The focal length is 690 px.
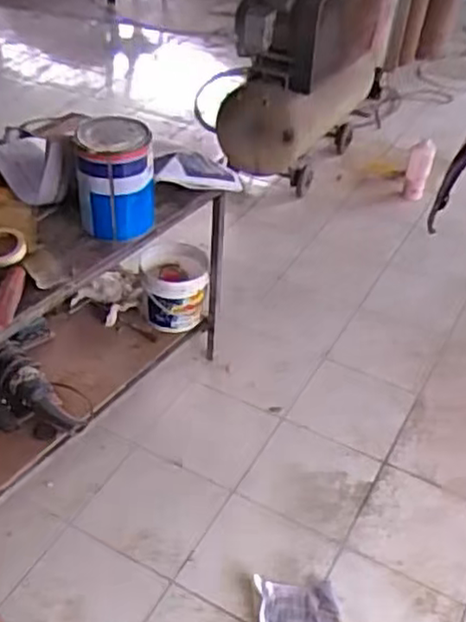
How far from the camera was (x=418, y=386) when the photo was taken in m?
2.10

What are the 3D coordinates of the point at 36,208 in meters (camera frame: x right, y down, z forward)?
(-0.447, -0.233, 1.560)

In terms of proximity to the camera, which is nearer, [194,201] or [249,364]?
[194,201]

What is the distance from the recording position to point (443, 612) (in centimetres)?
150.8

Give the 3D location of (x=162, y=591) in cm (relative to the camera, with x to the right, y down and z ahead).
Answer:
(-16.0, 63.6, 149.6)

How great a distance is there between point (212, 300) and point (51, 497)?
692 mm

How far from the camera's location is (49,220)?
1.54 meters

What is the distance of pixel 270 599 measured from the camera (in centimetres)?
148.9

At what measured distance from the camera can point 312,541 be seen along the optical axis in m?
1.63

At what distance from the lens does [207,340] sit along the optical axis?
6.909 feet

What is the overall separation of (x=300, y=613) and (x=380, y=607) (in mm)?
183

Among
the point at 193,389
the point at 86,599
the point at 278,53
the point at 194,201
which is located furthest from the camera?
the point at 278,53

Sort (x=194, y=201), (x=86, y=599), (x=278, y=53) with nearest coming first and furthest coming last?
(x=86, y=599), (x=194, y=201), (x=278, y=53)

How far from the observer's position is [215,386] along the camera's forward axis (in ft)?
6.56

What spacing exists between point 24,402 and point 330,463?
32.20 inches

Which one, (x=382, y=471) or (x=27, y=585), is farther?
(x=382, y=471)

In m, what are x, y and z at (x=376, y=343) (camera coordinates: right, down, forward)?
(0.451, 0.108, 2.225)

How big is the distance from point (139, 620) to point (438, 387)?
1.15 metres

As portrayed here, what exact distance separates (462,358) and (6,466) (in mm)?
1447

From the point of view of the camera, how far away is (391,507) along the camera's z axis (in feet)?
5.68

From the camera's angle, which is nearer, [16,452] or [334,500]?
[16,452]

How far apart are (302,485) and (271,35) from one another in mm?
1595

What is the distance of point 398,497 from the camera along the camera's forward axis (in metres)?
1.76
